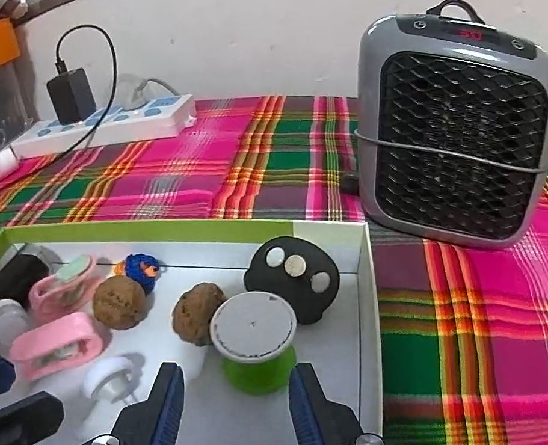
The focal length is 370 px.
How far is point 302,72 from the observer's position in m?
0.497

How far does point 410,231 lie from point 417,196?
2.7 cm

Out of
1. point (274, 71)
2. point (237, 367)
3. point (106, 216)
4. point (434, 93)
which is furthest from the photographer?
point (274, 71)

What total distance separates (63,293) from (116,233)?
0.047 m

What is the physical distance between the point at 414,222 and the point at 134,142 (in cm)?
30.7

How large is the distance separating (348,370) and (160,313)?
0.332ft

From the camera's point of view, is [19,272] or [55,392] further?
[19,272]

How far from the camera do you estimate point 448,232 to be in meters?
0.203

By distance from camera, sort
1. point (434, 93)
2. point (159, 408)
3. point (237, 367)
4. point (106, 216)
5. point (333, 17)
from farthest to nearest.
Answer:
point (333, 17)
point (106, 216)
point (434, 93)
point (237, 367)
point (159, 408)

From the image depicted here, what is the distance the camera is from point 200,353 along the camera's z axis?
0.540 ft

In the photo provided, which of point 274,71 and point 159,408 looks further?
point 274,71

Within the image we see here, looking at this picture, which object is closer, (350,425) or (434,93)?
(350,425)

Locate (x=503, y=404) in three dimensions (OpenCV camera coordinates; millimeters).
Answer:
(109, 77, 131)

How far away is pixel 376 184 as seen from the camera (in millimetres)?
209

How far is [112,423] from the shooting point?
13.5 centimetres

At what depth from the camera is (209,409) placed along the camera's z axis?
14.2 centimetres

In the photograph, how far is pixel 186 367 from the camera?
15.9cm

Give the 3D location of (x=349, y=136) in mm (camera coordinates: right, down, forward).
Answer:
(75, -86, 354)

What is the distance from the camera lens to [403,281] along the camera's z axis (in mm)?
196

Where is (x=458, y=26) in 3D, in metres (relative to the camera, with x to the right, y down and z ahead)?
(0.096, -0.104, 0.155)

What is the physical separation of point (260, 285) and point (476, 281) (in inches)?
4.90

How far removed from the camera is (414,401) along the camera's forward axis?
0.139 metres

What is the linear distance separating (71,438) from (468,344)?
196 mm
